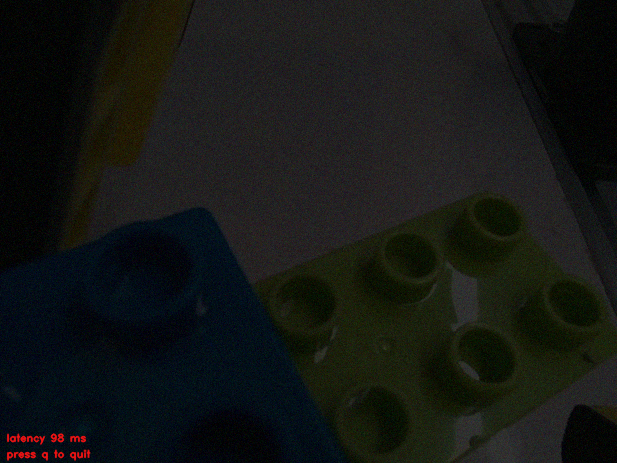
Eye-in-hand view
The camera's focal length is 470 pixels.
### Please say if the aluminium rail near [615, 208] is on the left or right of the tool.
Right

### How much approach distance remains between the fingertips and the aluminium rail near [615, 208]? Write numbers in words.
One hundred sixty-seven millimetres

